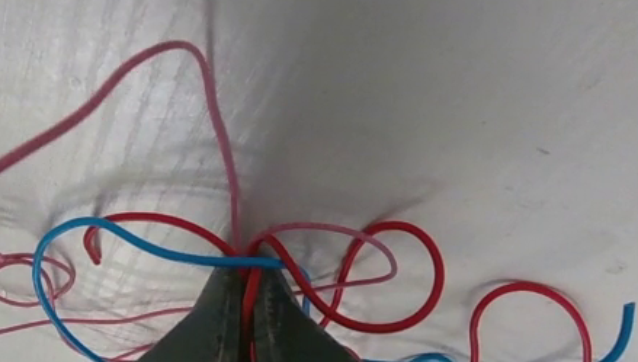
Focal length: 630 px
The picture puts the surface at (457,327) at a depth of sixteen centimetres.
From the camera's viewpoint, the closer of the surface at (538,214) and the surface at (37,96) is the surface at (37,96).
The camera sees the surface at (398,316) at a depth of sixteen centimetres.
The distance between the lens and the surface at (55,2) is nine centimetres.
